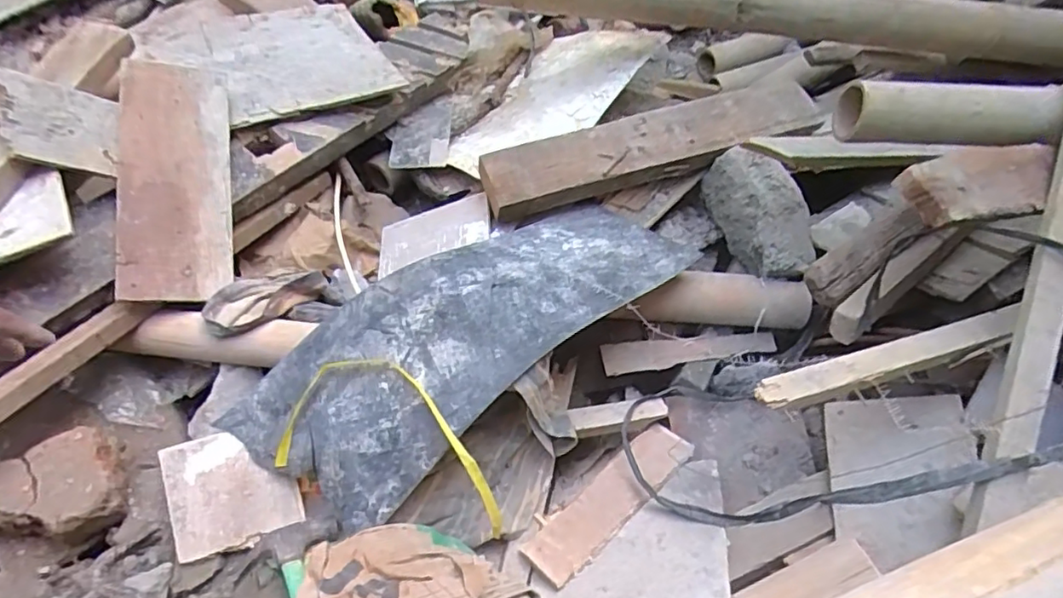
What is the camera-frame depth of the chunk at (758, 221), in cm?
85.1
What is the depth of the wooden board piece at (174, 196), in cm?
73.8
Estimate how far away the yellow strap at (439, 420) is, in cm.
60.5
